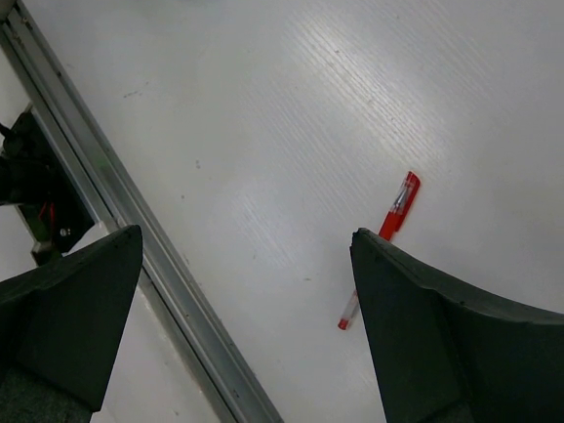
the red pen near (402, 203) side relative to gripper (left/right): right
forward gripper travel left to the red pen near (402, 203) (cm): 11.0
